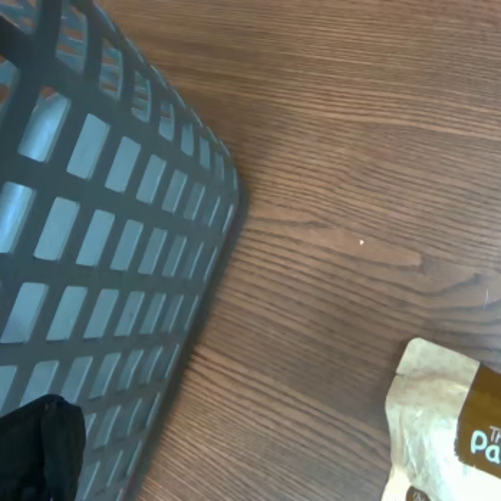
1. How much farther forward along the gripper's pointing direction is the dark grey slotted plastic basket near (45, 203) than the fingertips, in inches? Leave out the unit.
3.8
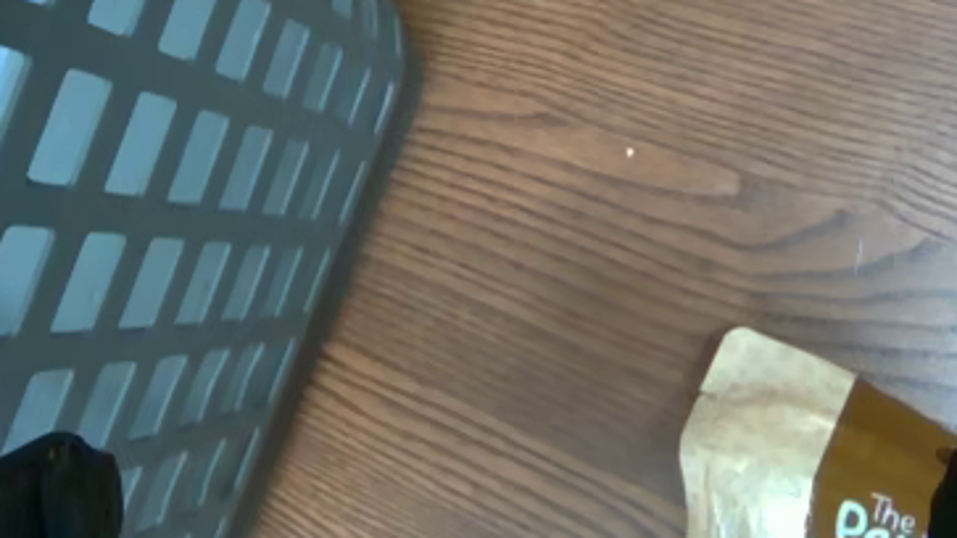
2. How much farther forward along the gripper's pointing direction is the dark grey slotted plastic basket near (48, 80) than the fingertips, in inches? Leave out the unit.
3.8
